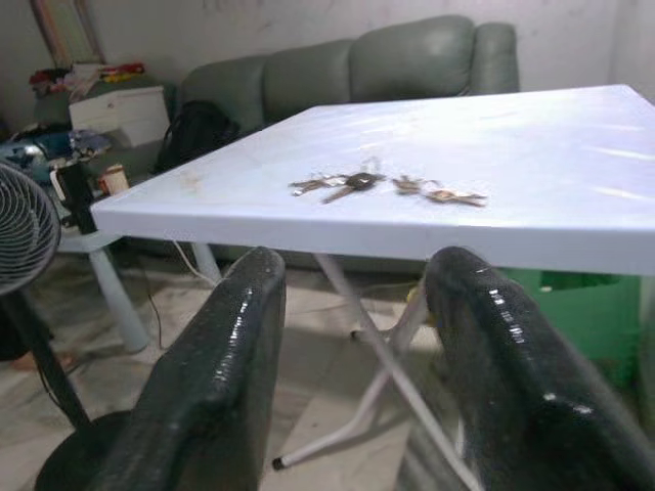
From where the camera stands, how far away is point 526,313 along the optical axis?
0.068 metres

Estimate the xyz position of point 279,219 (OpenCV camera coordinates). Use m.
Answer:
(-0.052, -0.027, 0.463)

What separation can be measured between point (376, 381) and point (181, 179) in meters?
0.511

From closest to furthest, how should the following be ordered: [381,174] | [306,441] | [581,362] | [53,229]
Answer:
[581,362] → [381,174] → [53,229] → [306,441]

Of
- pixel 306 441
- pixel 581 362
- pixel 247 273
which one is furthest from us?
pixel 306 441

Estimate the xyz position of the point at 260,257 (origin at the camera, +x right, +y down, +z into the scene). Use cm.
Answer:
(-1.5, 0.3, 9.6)

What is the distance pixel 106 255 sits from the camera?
132.5 cm

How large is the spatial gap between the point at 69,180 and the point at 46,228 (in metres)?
0.480

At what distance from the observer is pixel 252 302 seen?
0.073 meters

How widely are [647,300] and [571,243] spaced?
29.46 inches

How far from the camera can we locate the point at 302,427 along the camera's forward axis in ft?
3.422

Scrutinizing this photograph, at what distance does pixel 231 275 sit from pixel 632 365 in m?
1.164

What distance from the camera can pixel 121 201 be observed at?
2.041 feet

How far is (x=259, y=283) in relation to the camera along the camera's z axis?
8.0 centimetres

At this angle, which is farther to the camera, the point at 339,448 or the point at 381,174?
the point at 339,448

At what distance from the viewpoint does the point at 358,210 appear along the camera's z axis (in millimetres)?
436

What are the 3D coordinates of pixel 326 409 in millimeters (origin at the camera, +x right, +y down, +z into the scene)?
(2, 432, 1081)

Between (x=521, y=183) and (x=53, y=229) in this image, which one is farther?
(x=53, y=229)

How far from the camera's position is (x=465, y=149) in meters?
0.562

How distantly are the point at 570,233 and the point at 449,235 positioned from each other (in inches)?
3.82

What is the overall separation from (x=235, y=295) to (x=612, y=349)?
1.115 metres

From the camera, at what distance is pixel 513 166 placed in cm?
47.5

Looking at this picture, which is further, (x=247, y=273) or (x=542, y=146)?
(x=542, y=146)
